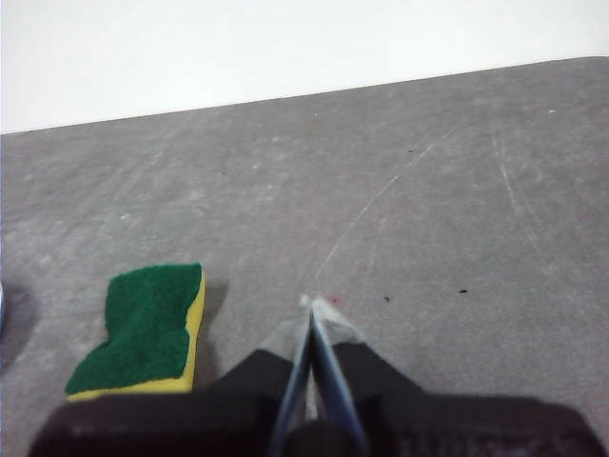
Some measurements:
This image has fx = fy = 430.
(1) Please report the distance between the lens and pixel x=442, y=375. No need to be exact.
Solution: 24 centimetres
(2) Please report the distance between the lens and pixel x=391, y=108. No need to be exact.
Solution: 63 centimetres
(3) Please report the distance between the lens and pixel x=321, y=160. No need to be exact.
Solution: 51 centimetres
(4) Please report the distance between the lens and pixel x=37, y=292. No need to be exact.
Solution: 37 centimetres
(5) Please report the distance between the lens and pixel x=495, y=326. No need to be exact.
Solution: 27 centimetres
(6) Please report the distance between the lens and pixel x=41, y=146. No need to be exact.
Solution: 70 centimetres
